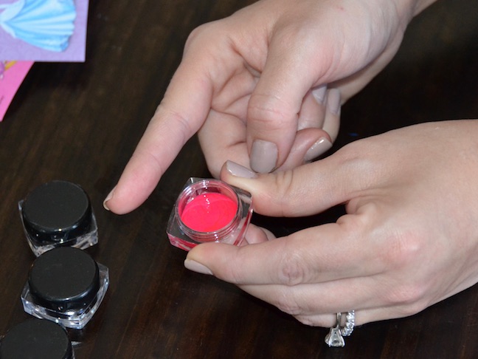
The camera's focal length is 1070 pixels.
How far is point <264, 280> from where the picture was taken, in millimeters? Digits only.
404

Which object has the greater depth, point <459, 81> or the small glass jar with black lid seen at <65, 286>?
point <459, 81>

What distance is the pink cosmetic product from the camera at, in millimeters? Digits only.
436

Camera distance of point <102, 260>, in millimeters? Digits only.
433

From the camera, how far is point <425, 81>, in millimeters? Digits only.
489

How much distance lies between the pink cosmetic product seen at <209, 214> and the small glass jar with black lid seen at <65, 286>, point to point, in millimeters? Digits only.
67

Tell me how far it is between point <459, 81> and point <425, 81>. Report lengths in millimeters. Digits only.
16

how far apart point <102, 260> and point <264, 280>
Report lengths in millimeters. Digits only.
71

